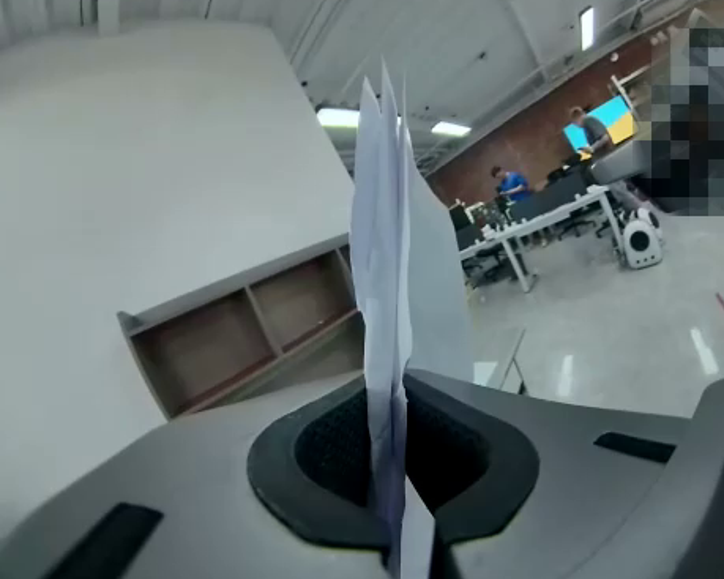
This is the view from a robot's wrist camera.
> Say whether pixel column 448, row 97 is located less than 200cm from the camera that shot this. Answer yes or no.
No.
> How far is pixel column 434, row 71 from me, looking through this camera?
Around 211cm.
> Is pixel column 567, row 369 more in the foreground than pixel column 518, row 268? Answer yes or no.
Yes.
